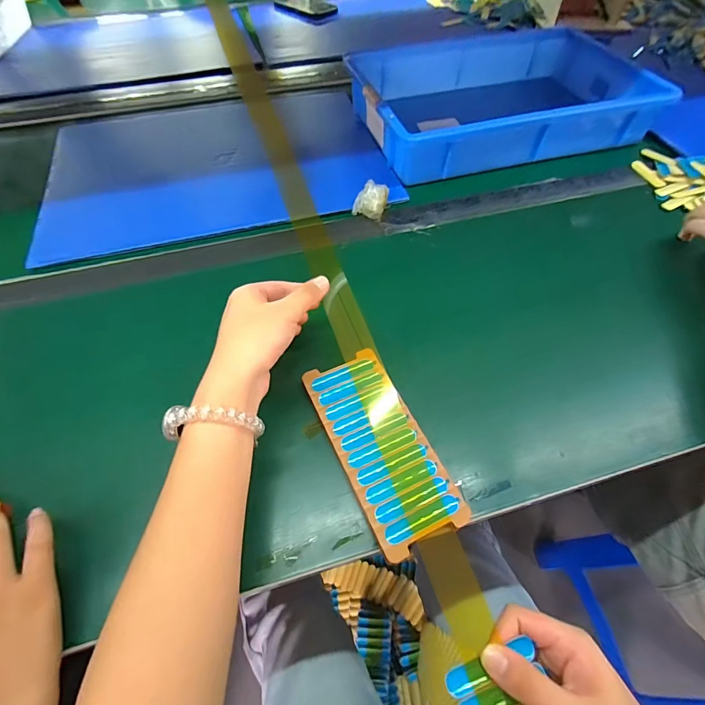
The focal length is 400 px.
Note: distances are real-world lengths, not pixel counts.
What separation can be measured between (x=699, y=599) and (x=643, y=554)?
0.074 meters

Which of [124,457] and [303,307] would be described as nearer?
[303,307]

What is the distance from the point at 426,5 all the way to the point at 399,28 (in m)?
0.161

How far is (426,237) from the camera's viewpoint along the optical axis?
51.8cm

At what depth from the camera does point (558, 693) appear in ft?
0.767

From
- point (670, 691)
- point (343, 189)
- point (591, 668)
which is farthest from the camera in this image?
point (670, 691)

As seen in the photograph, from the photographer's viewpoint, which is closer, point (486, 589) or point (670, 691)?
point (486, 589)

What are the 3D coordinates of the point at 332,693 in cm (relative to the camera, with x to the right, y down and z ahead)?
(-2.2, 38.5, 44.9)

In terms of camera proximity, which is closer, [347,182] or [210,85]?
[347,182]

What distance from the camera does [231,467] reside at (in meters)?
0.260

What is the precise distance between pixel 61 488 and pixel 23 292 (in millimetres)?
255

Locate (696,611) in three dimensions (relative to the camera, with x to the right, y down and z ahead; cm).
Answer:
(44.2, 33.3, 51.1)

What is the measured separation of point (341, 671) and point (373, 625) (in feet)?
1.157

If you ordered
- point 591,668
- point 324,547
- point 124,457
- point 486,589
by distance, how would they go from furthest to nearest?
point 486,589 → point 124,457 → point 324,547 → point 591,668

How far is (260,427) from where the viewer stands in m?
0.288

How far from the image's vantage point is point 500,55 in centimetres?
72.5

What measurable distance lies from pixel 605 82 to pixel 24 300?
3.091 ft

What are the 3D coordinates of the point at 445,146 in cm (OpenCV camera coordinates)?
(12.4, -27.5, 53.0)

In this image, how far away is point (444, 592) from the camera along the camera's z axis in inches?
20.67

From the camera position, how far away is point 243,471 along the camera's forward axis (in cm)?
27.2

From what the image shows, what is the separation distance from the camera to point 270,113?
45.8 centimetres

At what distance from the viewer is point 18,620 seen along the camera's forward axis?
24.7 cm

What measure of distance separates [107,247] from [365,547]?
0.487 metres
